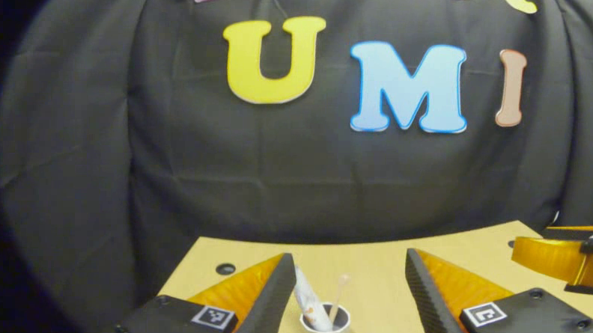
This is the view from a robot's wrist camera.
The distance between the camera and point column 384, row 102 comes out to 22.8 inches.
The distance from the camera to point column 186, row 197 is 29.2 inches.
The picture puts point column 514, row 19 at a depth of 14.4 inches.
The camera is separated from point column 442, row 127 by 22.4 inches.
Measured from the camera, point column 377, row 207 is 26.1 inches away.
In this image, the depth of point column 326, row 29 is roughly 21.5 inches.
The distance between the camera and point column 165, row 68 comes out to 25.4 inches.
